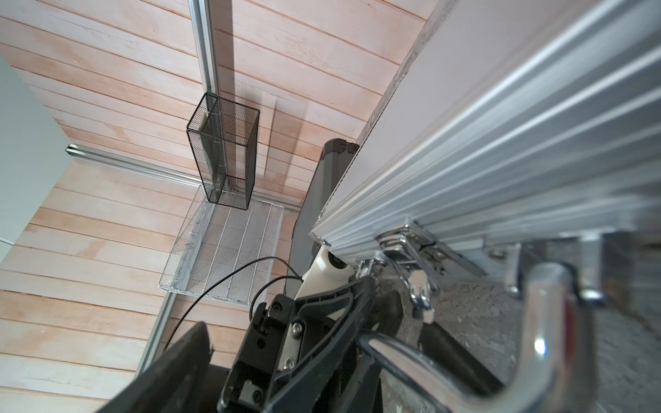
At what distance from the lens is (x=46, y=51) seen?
55.2 centimetres

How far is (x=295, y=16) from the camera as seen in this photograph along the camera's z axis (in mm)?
427

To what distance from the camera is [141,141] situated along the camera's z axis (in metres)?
0.779

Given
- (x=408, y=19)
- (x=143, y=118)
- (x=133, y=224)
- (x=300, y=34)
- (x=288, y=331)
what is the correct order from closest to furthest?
(x=288, y=331), (x=408, y=19), (x=300, y=34), (x=143, y=118), (x=133, y=224)

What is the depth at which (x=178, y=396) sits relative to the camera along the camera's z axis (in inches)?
2.87

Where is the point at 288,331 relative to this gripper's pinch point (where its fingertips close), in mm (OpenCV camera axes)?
(-19, 26, 55)

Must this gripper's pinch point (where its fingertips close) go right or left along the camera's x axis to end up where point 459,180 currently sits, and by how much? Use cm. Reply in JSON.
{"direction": "right", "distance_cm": 3.8}

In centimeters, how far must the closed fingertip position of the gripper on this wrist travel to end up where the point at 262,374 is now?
7.2

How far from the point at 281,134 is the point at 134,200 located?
0.621m

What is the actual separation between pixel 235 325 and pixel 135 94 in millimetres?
713

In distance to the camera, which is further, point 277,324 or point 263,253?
point 263,253

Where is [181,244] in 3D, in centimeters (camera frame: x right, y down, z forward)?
(-45.1, 12.7, 76.8)

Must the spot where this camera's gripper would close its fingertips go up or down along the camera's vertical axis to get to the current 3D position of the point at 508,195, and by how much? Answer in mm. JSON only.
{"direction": "up", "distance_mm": 53}

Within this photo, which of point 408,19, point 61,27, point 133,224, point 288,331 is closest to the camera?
point 288,331

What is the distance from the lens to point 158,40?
0.497 m

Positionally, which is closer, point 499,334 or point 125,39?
point 499,334

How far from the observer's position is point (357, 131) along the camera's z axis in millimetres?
625

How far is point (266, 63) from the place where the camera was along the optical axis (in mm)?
505

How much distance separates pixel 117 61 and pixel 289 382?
2.521 feet

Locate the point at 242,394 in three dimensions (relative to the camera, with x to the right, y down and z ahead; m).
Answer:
(-0.043, 0.103, 0.133)

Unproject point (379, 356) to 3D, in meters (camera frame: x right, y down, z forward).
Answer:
(0.022, 0.050, 0.081)

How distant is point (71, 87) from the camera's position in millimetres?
635

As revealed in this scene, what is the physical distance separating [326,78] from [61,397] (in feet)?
3.363

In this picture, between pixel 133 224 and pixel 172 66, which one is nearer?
pixel 172 66

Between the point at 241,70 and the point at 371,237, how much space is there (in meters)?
0.540

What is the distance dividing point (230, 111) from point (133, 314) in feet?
2.166

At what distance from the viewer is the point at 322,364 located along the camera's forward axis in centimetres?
11.6
